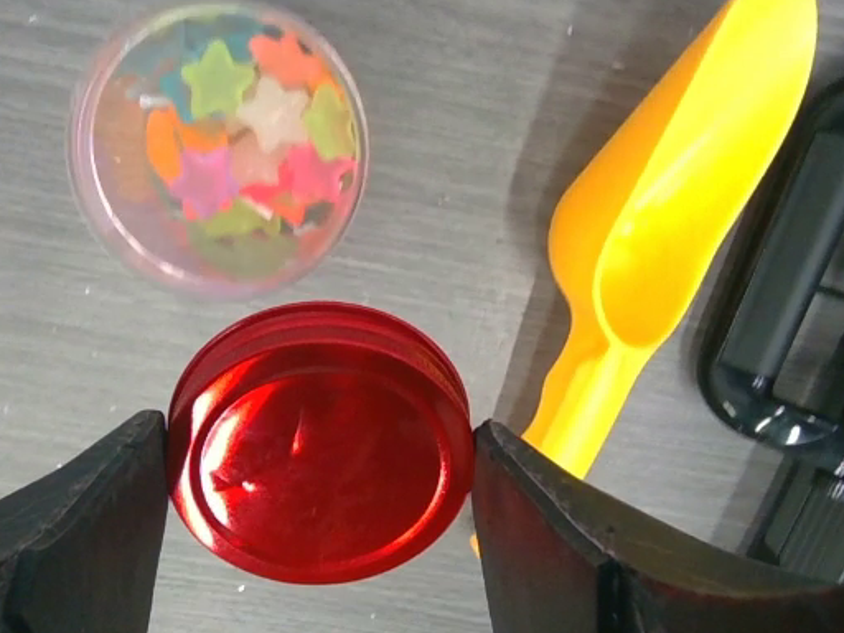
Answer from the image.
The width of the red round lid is 6 centimetres.
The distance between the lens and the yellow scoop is 22 centimetres.
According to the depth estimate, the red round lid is 14 centimetres from the camera.
